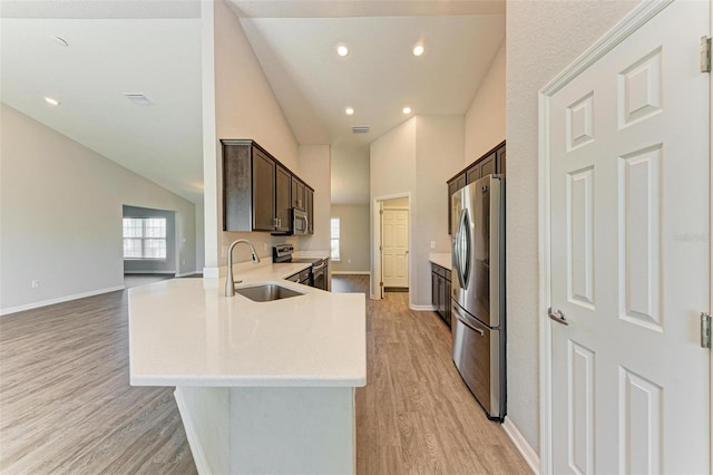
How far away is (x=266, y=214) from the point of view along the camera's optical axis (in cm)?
310

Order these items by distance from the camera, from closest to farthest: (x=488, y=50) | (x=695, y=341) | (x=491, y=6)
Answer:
(x=695, y=341), (x=491, y=6), (x=488, y=50)

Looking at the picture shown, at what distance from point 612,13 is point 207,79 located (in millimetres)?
2865

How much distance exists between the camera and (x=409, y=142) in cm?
492

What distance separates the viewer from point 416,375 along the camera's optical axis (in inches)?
99.3

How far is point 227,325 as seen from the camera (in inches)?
46.4

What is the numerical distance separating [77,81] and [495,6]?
5537 mm

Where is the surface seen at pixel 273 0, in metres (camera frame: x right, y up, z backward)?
(-0.82, 2.33, -2.66)

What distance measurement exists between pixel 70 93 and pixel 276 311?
5459mm

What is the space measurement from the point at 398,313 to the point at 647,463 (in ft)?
12.2

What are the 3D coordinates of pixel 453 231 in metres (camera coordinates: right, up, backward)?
(0.98, 0.06, -2.72)

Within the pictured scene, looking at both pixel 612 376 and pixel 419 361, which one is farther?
pixel 419 361

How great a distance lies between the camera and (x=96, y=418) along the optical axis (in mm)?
1936

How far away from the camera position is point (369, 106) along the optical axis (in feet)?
14.7

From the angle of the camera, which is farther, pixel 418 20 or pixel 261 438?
pixel 418 20

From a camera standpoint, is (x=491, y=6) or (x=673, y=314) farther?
(x=491, y=6)

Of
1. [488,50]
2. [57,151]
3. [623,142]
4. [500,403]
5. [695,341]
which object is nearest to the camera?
[695,341]

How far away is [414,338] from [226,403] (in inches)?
113

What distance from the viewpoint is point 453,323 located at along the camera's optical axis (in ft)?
8.77

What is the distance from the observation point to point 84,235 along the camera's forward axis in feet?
18.3

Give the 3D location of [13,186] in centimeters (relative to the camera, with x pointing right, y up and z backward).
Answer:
(-567, 84, -448)

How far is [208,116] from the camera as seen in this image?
254cm

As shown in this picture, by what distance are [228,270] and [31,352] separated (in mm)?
3198
